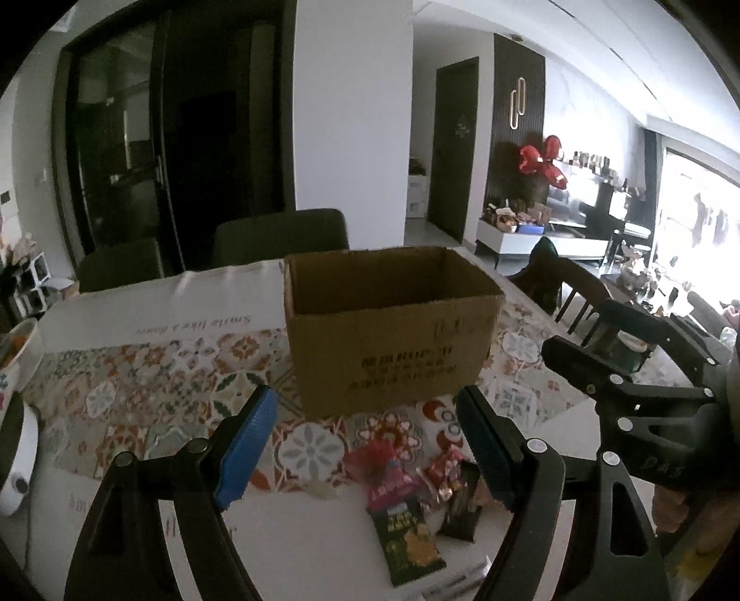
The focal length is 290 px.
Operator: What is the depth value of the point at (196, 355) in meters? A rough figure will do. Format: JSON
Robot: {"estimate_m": 0.41}
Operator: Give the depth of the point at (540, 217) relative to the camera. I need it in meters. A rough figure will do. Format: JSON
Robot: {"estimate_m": 2.26}
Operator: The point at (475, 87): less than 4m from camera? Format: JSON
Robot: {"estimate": true}
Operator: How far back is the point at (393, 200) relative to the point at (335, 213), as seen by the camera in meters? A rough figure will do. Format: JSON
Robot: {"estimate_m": 0.72}
